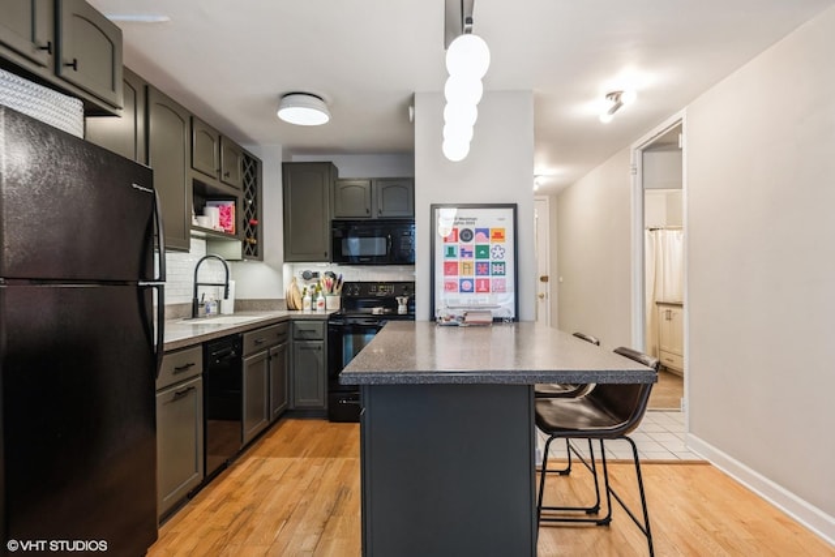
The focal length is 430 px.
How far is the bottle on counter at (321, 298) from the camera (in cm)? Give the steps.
Edges: (321, 287), (321, 312)
True size ≈ 23.1 cm
Size in pixels = 312 − 287 = 25 px
Distance = focal length × true size / size in pixels = 430 × 23.1 / 25 = 397.3 cm
